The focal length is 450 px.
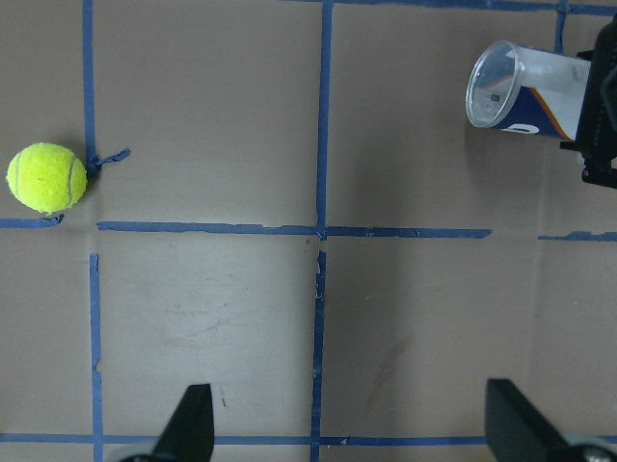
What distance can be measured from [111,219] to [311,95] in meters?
0.247

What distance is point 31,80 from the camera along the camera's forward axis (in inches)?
17.75

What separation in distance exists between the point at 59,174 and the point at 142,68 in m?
0.135

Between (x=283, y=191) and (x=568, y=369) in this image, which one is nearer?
(x=283, y=191)

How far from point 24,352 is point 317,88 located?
423 mm

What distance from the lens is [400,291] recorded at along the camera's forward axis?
19.30 inches

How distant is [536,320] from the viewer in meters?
0.500

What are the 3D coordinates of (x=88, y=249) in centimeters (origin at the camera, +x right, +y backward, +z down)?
(-23.5, -47.2, 1.8)

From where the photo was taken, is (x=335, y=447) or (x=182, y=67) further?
(x=335, y=447)

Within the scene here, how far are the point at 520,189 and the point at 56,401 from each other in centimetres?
55.7

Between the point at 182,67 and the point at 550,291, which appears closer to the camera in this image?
the point at 182,67

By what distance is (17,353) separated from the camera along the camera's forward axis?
482 mm

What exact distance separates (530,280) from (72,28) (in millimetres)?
549

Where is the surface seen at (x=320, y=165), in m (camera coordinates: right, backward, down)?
(0.010, -0.471, -0.072)

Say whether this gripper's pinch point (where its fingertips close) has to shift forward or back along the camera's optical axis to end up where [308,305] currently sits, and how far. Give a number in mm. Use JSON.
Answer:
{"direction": "forward", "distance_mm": 328}

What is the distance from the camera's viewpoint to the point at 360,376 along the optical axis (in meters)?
0.499

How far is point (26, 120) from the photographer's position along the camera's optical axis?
455mm

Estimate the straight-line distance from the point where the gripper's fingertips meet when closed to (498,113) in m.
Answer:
0.321

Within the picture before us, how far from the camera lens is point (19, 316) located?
47.8 centimetres

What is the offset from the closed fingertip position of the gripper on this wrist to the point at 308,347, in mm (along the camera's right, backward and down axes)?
(-16, -333, 70)

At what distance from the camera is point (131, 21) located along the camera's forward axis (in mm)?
448

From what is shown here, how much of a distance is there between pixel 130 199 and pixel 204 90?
0.450ft

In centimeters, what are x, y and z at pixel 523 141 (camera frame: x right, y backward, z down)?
(22.6, -47.7, -9.7)

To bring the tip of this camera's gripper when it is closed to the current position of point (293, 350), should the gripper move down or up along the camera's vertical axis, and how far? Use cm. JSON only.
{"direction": "down", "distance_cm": 7.3}

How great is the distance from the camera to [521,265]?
49.2 cm
